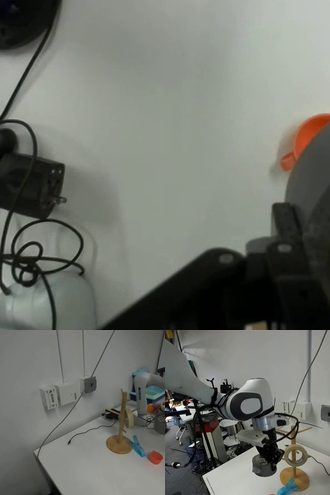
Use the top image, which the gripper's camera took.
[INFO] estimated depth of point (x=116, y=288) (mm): 513
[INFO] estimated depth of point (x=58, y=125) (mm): 479
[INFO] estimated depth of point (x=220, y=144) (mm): 429
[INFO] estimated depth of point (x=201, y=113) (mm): 427
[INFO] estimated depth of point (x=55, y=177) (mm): 472
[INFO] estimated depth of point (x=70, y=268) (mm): 519
